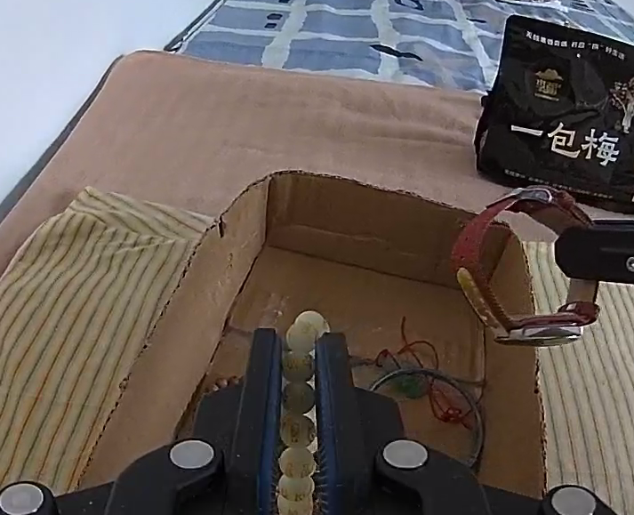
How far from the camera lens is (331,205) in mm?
347

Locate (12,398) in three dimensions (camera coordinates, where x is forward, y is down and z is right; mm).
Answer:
(264, 82, -166)

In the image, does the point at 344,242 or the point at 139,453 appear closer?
the point at 139,453

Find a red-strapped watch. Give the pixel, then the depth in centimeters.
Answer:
(506, 270), 32.1 centimeters

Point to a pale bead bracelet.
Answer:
(303,422)

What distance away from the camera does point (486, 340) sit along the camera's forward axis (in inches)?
12.78

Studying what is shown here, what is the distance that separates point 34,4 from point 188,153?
191 millimetres

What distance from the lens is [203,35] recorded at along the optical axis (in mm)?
743

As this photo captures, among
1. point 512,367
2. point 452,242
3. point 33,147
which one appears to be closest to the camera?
point 512,367

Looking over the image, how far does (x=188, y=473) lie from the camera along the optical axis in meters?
0.08

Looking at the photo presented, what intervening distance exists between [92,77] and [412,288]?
40.0cm

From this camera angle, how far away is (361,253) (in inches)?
14.23

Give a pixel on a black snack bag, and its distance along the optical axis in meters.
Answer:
(604,132), 0.442 meters

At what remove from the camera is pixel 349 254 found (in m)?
0.36

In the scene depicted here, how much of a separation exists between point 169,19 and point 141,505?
2.500ft

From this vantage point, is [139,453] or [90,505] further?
[139,453]

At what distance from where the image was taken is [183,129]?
0.49 m

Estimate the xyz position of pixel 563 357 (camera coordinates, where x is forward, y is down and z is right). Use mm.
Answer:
(329, 67, 160)

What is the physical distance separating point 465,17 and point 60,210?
810mm

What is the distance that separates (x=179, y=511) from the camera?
0.07m
